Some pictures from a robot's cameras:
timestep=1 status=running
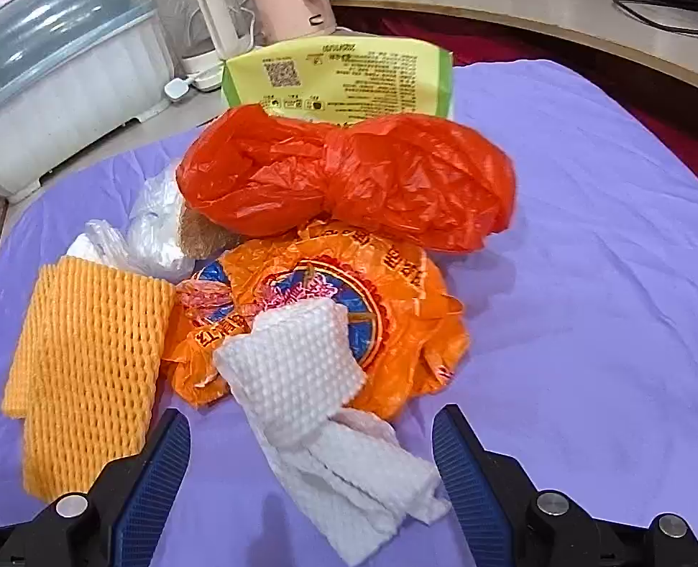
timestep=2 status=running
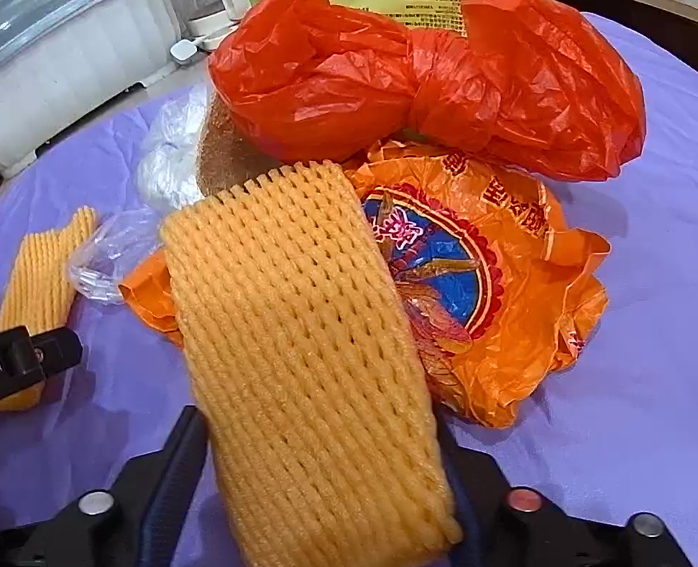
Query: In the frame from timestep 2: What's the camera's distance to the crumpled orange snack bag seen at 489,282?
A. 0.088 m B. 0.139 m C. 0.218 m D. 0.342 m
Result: B. 0.139 m
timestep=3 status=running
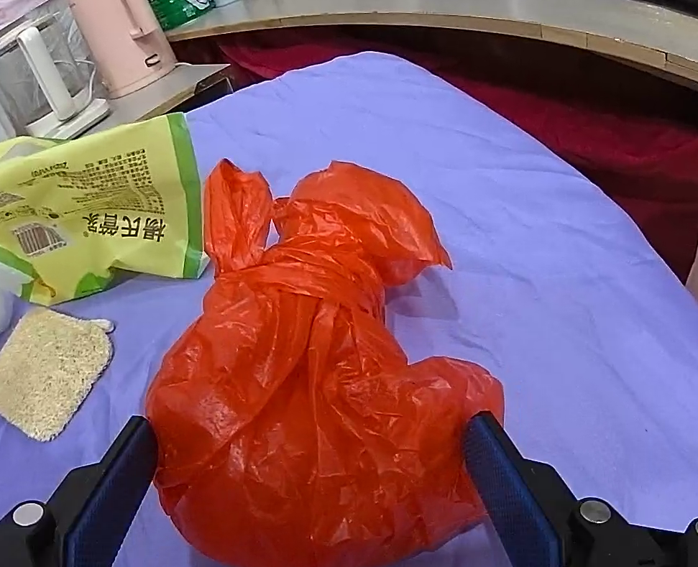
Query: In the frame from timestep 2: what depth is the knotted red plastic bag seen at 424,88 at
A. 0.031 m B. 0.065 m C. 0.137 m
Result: C. 0.137 m
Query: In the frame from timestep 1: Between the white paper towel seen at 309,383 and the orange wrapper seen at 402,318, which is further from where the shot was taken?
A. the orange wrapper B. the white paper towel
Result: A. the orange wrapper
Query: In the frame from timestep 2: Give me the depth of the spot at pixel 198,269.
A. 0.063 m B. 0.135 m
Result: B. 0.135 m
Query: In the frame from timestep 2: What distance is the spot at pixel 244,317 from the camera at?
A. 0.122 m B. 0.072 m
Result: A. 0.122 m
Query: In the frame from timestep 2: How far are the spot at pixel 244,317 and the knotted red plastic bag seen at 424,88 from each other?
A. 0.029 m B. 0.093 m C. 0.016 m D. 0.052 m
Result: B. 0.093 m
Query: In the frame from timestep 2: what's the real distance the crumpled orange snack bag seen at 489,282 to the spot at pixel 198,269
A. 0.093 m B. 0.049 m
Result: A. 0.093 m
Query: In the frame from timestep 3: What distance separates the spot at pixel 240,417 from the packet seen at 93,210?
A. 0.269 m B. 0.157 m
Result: B. 0.157 m
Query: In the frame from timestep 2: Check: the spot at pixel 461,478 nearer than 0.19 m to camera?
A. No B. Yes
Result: B. Yes
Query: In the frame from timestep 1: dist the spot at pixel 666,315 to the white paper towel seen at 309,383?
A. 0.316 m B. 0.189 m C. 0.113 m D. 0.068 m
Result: B. 0.189 m
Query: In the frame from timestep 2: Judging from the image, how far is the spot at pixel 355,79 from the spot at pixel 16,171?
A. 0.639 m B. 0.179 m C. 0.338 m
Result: A. 0.639 m
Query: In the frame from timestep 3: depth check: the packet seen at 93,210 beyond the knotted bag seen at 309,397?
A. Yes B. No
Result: A. Yes
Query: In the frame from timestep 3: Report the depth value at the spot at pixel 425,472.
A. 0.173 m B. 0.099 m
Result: B. 0.099 m
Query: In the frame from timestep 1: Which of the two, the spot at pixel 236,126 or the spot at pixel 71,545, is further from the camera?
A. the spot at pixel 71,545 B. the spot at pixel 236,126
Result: B. the spot at pixel 236,126
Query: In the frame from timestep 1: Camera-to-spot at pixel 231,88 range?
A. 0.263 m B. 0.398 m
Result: A. 0.263 m
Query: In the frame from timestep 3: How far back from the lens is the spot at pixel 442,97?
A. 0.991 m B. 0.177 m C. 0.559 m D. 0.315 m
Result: D. 0.315 m
